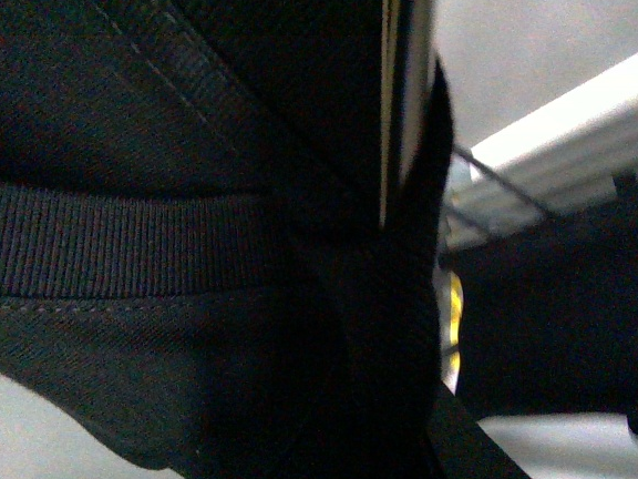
need distance the surface at (239,193) to the clothes @ (171,243) 1.8 cm.
need distance the surface at (53,173) to the surface at (174,9) 4.7 cm.
need distance the surface at (469,451) to the surface at (337,459) 2.0 cm.
need distance the surface at (22,349) to the surface at (101,323) 1.7 cm.
Is the separation between the surface at (337,459) and the camera under 10 cm? Yes.
From this vantage point, how far off is the surface at (239,193)? 9.4 cm.
Depth to the surface at (53,173), please. 9.4 cm.
